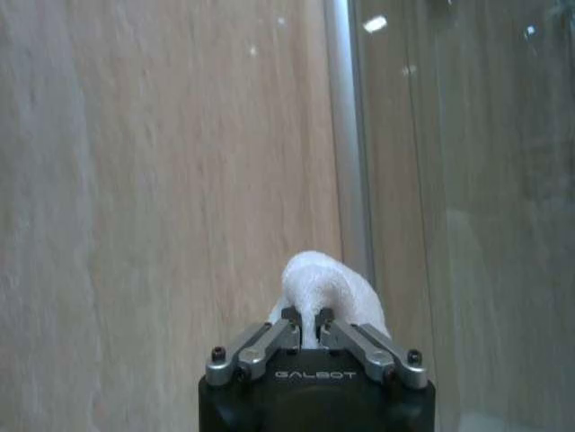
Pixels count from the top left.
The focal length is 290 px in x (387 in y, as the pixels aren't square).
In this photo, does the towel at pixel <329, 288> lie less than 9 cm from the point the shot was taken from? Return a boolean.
False
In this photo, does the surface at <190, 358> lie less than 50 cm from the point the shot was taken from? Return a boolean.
True
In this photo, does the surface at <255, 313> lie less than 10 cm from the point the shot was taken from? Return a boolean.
False
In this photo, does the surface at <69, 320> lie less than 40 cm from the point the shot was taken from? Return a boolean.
True
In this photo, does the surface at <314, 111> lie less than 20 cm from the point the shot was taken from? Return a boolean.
False
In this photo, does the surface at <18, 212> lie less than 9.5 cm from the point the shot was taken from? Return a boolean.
False
